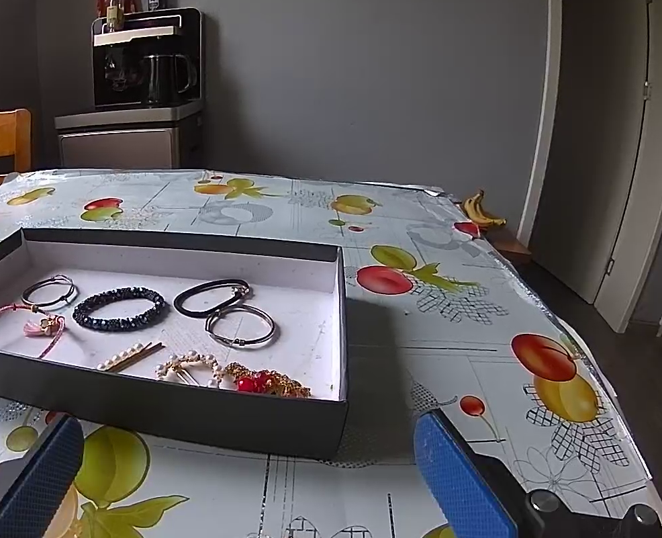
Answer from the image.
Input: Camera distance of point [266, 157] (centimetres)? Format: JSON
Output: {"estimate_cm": 144.3}
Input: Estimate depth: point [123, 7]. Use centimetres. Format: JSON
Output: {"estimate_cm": 107.6}
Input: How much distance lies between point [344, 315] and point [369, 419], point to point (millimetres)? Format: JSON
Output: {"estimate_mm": 62}
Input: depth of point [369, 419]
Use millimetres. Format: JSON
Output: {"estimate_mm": 217}
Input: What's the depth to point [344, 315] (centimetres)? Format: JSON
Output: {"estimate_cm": 24.2}
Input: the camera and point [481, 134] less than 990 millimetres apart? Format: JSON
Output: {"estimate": false}
